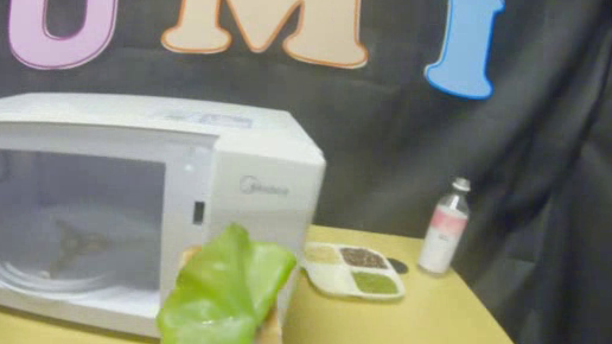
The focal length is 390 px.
(1) Which is at a greater distance from the camera, point [104, 204] or point [381, 131]?
Solution: Point [381, 131].
(2) What is the distance between the camera and point [50, 275]?
Solution: Around 32.5cm.
(3) how far away is point [435, 292] from point [50, 275]
Solution: Around 58.0cm.
(4) Determine whether point [435, 292] is positioned at a distance of less than 90cm from the camera.
Solution: Yes.
